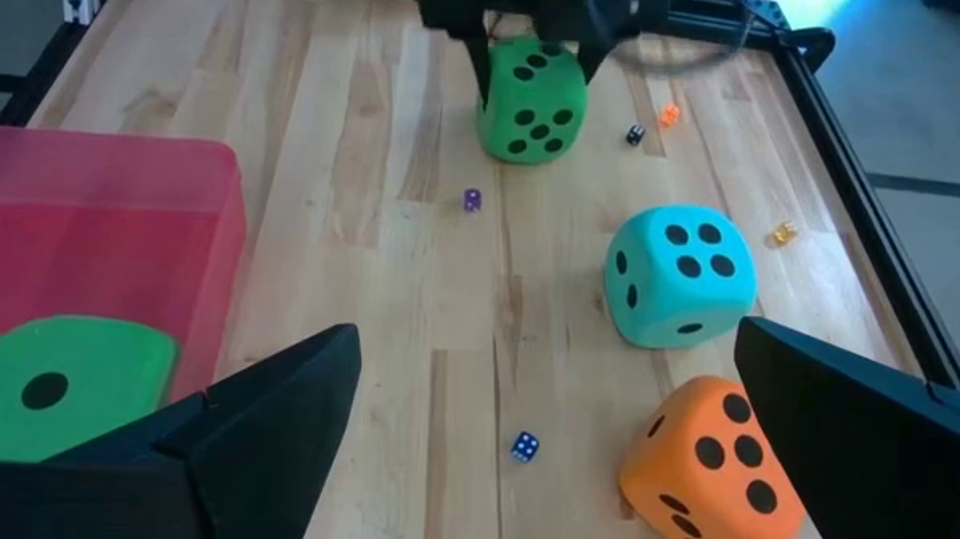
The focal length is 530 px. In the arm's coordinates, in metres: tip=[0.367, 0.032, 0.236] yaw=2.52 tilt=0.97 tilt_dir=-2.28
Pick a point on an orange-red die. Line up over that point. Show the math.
Orange-red die: at (707, 466)
Spot straight below the gripper: (475, 525)
Error right in the picture ~ 0.114 m
Error up in the picture ~ 0.020 m
Picture right, in the arm's axes = (cos(yaw), sin(yaw)) = (cos(2.52), sin(2.52)) = (-0.813, 0.582)
Picture up, in the arm's axes = (-sin(yaw), cos(yaw)) = (-0.582, -0.813)
Move = error right * picture right + error up * picture up = 0.114 * (-0.813, 0.582) + 0.020 * (-0.582, -0.813) = (-0.104, 0.050) m
New position = tip + move = (0.367, 0.032) + (-0.104, 0.050) = (0.263, 0.082) m
Length of the move = sqrt((-0.104)**2 + 0.050**2) = 0.115 m
Already lined up (within 0.02 m)? 0.115 >= 0.02, so no
